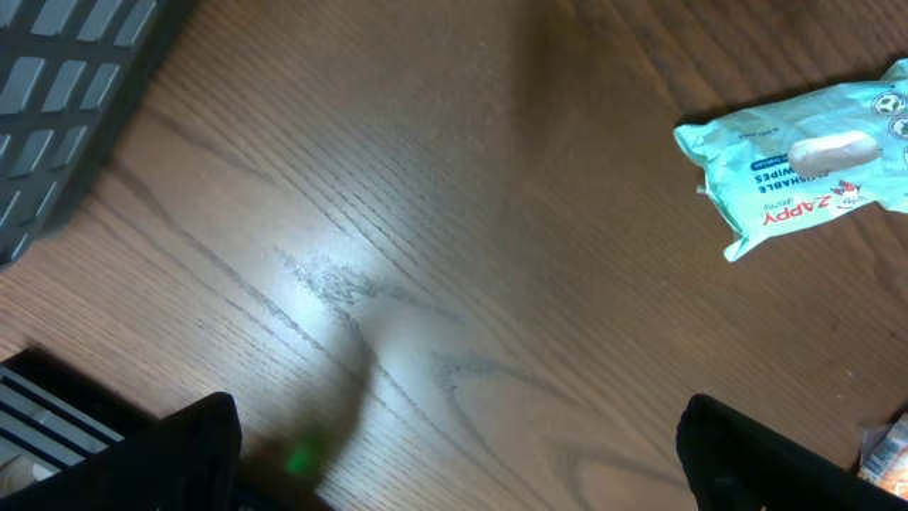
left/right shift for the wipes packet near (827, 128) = right 195 mm
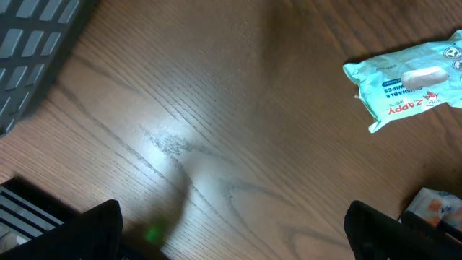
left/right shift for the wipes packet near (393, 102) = right 165 mm
